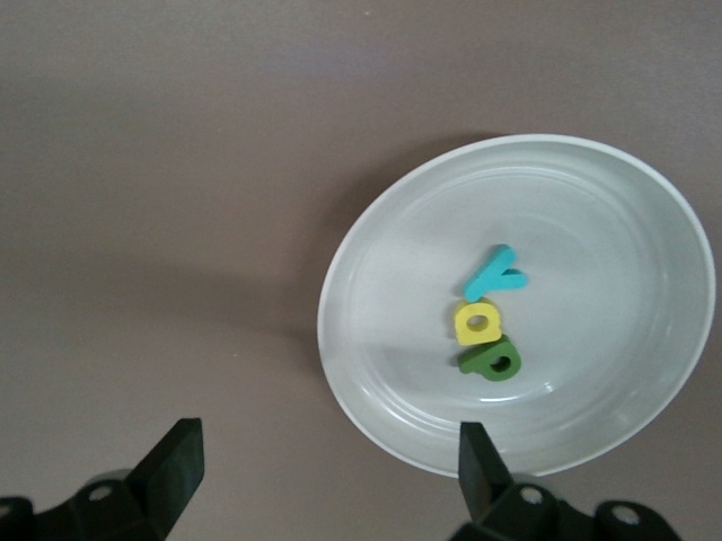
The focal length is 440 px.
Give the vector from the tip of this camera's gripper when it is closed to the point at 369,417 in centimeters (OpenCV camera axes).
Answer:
(1.4, 2.5, 9.0)

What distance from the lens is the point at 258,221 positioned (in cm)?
23.2

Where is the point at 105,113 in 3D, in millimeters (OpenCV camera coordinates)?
(-128, -79, 214)

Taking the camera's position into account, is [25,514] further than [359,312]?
No

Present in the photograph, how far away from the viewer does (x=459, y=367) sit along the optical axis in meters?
0.249

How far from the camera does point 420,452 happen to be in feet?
0.862

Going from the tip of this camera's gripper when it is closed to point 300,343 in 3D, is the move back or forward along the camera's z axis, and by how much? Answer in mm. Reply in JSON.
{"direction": "forward", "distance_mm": 95}

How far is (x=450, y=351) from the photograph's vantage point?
25.2cm

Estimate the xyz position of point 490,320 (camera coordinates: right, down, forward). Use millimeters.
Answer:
(68, 26, 236)

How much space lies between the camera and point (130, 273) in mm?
246

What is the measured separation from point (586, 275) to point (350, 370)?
138 millimetres

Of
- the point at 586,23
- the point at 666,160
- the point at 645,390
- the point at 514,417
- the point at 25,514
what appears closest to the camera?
the point at 25,514

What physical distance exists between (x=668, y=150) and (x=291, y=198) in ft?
0.617

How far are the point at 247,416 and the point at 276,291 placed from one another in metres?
0.093

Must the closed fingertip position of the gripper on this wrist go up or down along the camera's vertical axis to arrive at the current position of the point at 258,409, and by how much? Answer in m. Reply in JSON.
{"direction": "down", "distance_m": 0.028}

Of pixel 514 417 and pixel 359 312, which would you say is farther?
pixel 514 417

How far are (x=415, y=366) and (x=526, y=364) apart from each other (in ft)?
0.212

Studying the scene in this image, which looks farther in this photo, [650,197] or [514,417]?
[514,417]

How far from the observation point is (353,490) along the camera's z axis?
30.0 centimetres

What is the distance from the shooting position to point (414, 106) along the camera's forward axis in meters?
0.208

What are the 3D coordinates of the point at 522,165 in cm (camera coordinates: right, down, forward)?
(7.4, -5.0, 20.2)

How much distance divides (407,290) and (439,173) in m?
0.068

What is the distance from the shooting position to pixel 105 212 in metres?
0.233

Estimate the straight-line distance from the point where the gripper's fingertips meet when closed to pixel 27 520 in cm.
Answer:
9.2

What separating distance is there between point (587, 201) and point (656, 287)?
6.2 cm

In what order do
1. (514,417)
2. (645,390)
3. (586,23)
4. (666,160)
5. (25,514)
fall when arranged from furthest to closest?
1. (514,417)
2. (645,390)
3. (666,160)
4. (586,23)
5. (25,514)

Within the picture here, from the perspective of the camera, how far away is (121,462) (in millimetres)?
299
